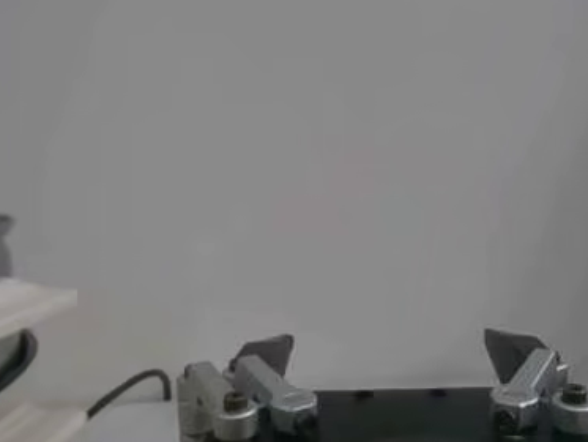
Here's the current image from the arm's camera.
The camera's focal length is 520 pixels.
* **camera-to-point 16,37 distance (cm):** 54.0
* **estimated depth of point 167,81 (cm):** 54.2
* **line length point 528,86 to point 167,81 (cm):** 38.0
* **point 147,56 distance from viewpoint (cm):** 53.9
* **point 278,307 distance from point 267,196 (cm):** 11.9
